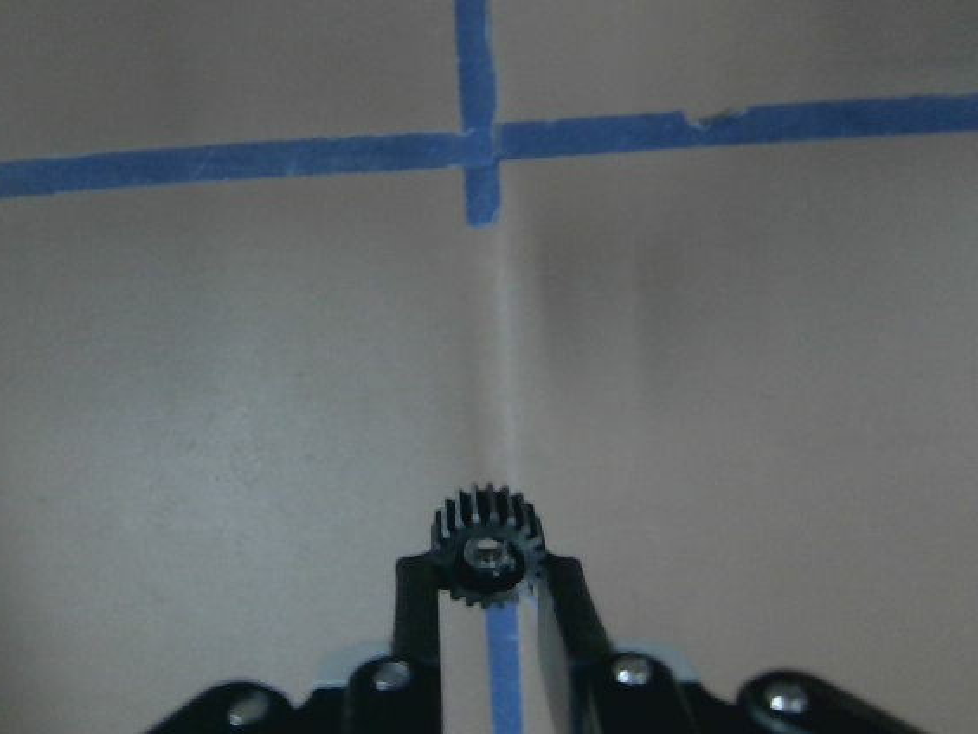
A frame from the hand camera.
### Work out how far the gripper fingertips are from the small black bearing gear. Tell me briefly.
Looks like 0.6 inches.

